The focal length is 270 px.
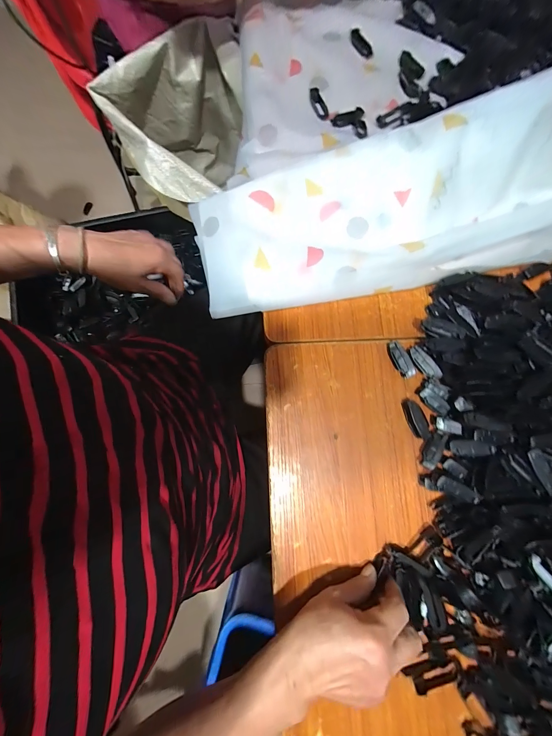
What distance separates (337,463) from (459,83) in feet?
2.00

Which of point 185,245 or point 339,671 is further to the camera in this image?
point 185,245

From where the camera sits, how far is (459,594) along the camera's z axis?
0.28 m

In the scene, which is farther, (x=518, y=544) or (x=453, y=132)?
(x=453, y=132)

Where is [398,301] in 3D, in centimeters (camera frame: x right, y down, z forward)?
(16.8, -9.1, 37.3)

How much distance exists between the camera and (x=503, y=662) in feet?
0.94

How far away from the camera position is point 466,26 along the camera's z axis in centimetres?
44.9

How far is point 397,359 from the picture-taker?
34.5cm

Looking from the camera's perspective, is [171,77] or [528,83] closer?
[528,83]

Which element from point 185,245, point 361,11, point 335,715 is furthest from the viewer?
point 185,245

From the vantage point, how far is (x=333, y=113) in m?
0.43

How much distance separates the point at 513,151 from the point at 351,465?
448 millimetres

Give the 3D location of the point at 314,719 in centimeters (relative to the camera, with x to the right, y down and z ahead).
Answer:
(4.0, 36.9, 28.5)

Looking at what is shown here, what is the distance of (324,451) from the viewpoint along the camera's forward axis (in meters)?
0.34

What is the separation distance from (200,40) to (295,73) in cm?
23.3

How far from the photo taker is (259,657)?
247mm

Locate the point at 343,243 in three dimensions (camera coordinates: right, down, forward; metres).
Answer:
(0.096, -0.177, 0.386)

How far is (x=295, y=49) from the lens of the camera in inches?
17.93

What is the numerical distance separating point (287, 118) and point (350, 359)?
1.241ft

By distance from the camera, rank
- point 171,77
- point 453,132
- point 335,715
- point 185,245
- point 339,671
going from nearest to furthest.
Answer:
point 339,671
point 335,715
point 453,132
point 171,77
point 185,245

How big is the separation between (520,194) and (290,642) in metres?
0.60

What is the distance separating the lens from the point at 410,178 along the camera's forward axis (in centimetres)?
36.2

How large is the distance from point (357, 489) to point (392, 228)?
35.8cm
